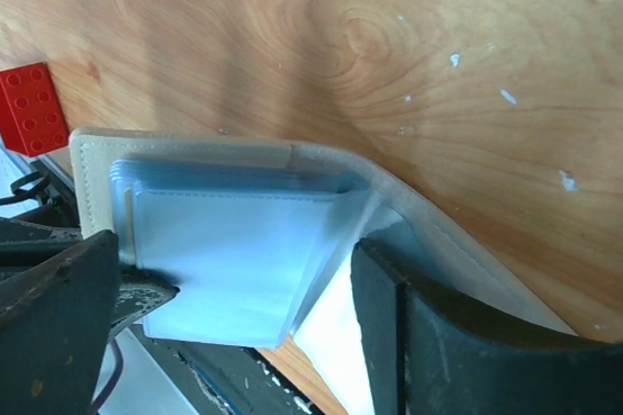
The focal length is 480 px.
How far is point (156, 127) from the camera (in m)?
0.24
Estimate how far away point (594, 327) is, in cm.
10.5
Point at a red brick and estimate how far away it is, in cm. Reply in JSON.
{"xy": [23, 108], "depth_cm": 34.2}
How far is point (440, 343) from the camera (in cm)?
7.7
